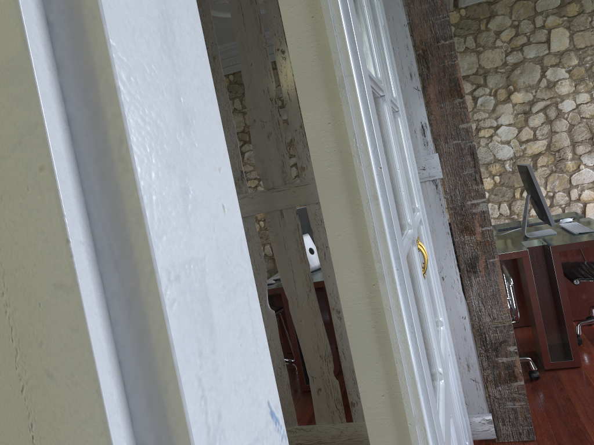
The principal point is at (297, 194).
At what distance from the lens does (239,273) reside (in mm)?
273

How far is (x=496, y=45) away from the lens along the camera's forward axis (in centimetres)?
496

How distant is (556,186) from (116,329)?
5.33m

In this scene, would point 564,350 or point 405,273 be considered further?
point 564,350

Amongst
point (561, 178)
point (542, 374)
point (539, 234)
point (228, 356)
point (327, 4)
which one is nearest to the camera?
point (228, 356)

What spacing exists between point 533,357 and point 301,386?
4.98 ft

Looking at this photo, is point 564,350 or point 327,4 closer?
point 327,4

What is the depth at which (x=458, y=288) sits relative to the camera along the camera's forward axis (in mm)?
2429

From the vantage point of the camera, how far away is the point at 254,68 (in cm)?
263

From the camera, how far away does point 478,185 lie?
7.76 ft

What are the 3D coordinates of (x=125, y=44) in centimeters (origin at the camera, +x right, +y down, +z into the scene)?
(-7, -6, 21)

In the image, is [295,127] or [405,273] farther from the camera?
[295,127]

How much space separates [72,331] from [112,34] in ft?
0.38

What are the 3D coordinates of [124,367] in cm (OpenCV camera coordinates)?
(-7, 7, 21)

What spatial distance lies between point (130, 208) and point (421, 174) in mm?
2326

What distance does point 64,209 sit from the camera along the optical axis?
0.20 metres

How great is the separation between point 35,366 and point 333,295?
2.45 m

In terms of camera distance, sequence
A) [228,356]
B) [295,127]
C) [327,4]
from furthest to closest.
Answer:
[295,127] > [327,4] > [228,356]

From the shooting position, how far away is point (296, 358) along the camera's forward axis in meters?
3.50

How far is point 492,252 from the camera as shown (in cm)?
237

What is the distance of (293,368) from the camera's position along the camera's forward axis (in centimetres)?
399

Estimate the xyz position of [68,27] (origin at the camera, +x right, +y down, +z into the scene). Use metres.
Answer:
(-0.09, -0.07, 0.20)

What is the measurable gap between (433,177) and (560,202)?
10.2 feet
